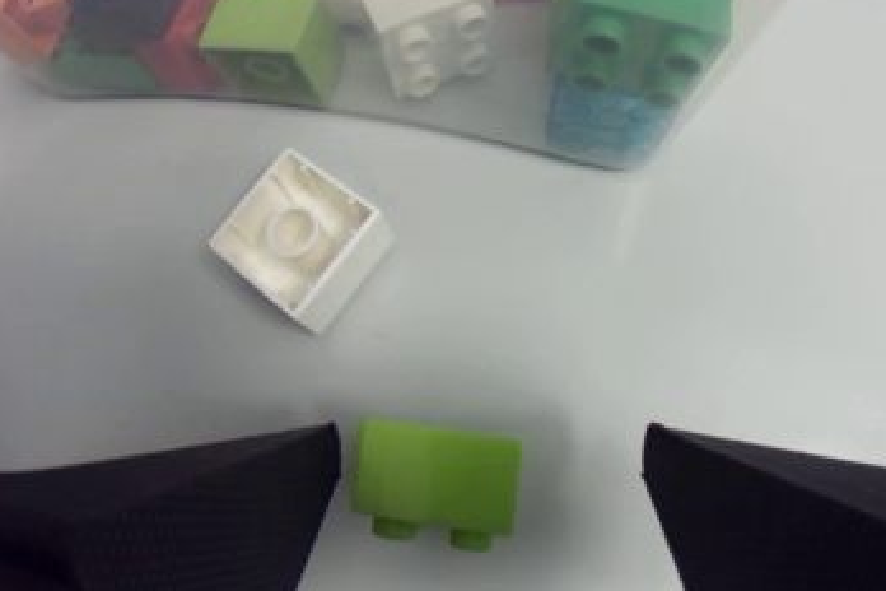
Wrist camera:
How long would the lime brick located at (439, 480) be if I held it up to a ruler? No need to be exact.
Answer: Roughly 31 mm
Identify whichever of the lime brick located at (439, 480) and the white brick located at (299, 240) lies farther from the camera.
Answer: The white brick
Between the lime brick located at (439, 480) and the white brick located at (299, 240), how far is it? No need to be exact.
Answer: Roughly 65 mm
